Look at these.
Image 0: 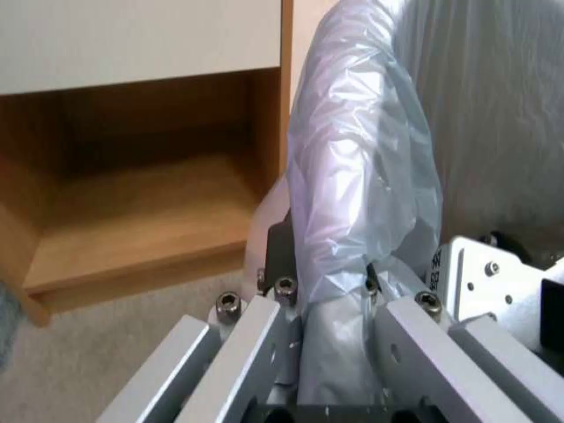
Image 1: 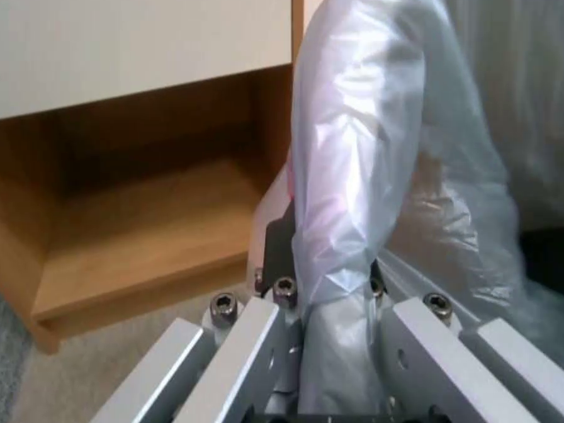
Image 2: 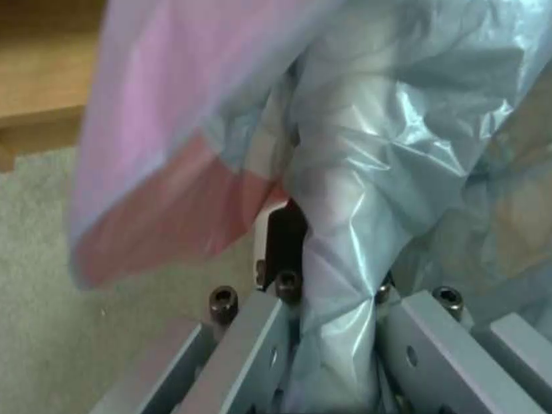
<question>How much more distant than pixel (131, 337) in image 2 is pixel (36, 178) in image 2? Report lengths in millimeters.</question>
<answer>57</answer>
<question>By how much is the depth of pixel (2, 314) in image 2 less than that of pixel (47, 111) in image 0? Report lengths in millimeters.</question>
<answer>157</answer>
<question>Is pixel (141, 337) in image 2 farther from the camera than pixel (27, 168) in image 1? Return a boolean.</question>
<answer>false</answer>
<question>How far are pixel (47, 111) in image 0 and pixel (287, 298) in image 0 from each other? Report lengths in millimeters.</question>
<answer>614</answer>
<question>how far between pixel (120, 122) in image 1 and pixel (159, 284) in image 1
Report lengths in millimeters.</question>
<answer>311</answer>
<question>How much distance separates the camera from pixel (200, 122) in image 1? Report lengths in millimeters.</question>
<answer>670</answer>
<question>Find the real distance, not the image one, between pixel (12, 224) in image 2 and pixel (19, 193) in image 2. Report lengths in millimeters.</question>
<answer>32</answer>
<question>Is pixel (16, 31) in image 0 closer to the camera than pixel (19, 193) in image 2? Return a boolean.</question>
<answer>true</answer>
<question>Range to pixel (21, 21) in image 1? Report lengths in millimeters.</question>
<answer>243</answer>
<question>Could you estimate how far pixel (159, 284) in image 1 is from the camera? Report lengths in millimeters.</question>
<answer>458</answer>
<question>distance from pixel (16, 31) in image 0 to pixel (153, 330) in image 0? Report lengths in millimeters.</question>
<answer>329</answer>
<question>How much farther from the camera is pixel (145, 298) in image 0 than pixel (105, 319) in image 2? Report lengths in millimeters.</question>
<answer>119</answer>
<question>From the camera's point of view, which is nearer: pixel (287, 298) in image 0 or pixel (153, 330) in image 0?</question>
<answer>pixel (287, 298) in image 0</answer>
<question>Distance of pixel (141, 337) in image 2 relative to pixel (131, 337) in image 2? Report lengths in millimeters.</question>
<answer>10</answer>
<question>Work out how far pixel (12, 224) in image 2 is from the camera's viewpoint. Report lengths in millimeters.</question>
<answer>391</answer>
